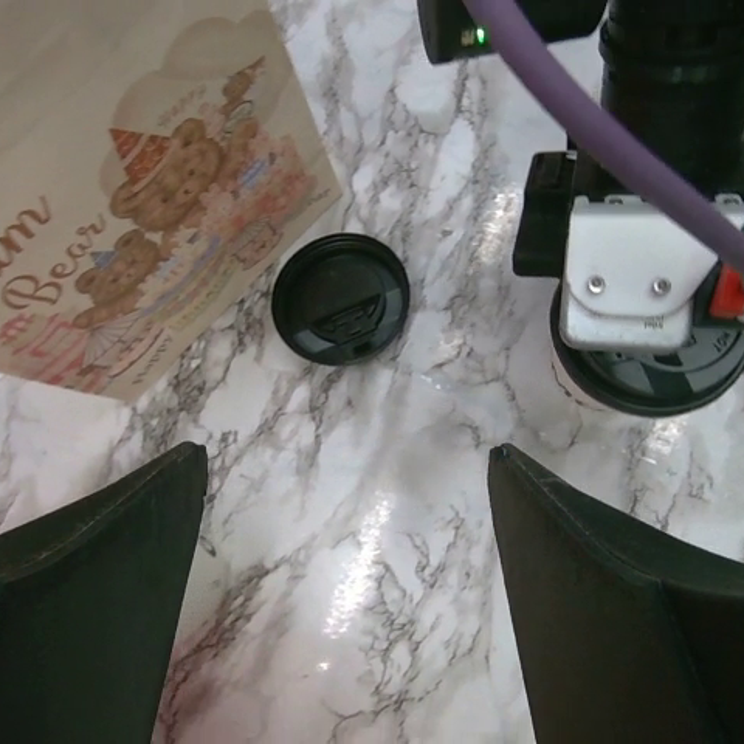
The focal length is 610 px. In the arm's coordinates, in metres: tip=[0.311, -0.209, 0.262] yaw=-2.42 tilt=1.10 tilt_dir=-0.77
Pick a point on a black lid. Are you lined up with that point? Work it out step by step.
Black lid: at (341, 290)
Going straight down, the gripper lands at: (417, 490)
Offset right in the image ≈ -0.049 m
Offset up in the image ≈ 0.134 m
Image right, in the arm's axes = (cos(yaw), sin(yaw)) = (cos(-2.42), sin(-2.42)) = (-0.751, -0.661)
Image up, in the arm's axes = (-sin(yaw), cos(yaw)) = (0.661, -0.751)
Move = offset right × image right + offset up × image up = -0.049 × (-0.751, -0.661) + 0.134 × (0.661, -0.751) = (0.125, -0.068) m
New position = tip + move = (0.311, -0.209) + (0.125, -0.068) = (0.436, -0.277) m
Length of the move = √(0.125² + (-0.068)²) = 0.142 m
Lined up (within 0.02 m)? 0.142 ≥ 0.02, so no
